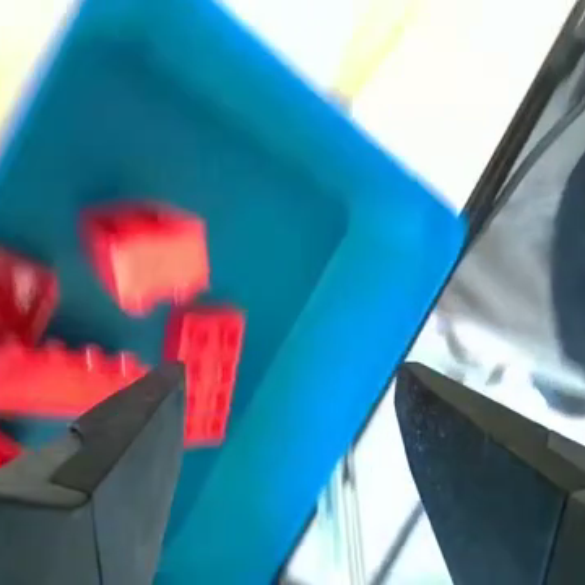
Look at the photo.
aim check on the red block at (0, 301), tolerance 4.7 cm no
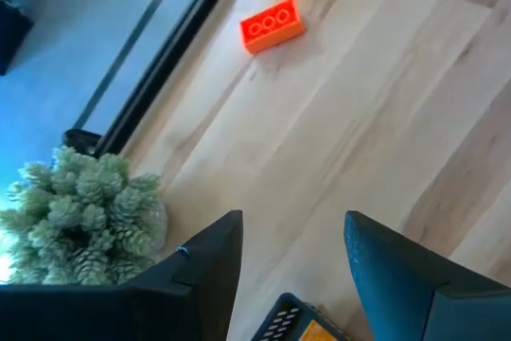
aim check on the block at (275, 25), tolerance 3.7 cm no
